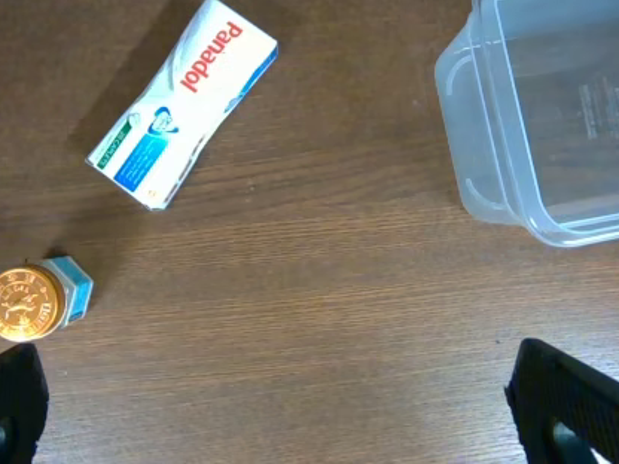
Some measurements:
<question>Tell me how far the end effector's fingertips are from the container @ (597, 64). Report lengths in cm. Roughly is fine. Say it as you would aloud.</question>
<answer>Thirty-two centimetres.</answer>
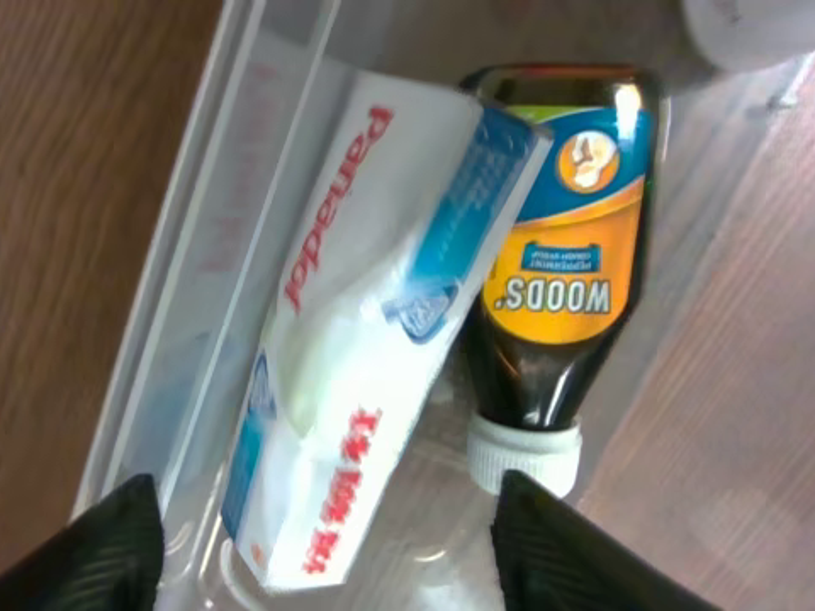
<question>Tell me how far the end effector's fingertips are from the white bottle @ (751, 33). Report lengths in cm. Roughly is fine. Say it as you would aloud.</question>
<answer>Fifteen centimetres.</answer>
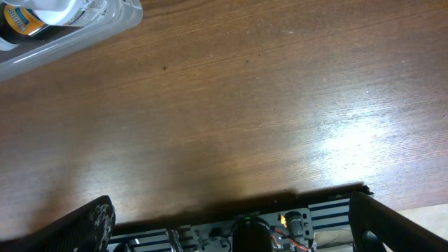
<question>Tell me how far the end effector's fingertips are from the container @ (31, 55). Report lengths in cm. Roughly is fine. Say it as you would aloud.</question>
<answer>Thirty-eight centimetres.</answer>
